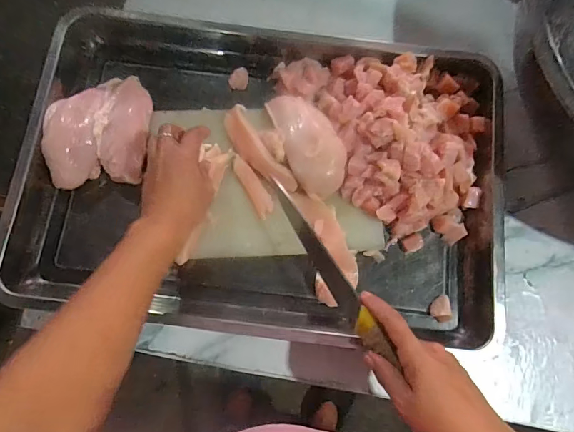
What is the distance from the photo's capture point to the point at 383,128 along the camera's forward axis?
1.576 ft

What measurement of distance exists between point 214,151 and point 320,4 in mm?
272

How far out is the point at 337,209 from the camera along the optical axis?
0.52m

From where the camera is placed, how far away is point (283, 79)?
0.54 meters

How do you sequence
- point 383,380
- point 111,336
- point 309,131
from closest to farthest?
point 111,336
point 383,380
point 309,131

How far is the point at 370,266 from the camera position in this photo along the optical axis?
1.692 feet

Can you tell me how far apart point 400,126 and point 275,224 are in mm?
192

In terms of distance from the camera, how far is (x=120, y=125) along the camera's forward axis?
50.9 cm

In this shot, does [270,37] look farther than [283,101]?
Yes

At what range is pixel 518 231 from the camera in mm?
529

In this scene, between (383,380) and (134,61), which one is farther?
(134,61)

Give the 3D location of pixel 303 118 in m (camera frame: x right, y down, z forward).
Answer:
(0.021, -0.121, 0.502)

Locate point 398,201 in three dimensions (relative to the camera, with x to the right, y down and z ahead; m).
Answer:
(0.138, -0.018, 0.502)

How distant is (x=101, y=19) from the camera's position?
0.55m

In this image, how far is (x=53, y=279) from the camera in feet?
1.65

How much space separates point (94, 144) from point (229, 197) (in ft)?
0.58

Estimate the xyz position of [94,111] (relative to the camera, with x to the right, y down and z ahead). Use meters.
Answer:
(-0.243, -0.131, 0.510)

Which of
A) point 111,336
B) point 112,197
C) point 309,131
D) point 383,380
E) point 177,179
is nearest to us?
point 111,336

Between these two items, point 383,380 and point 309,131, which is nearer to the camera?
point 383,380

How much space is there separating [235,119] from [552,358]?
1.614ft

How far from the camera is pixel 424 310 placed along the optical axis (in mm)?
506

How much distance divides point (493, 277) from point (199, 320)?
36.3cm

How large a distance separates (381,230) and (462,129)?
0.559ft
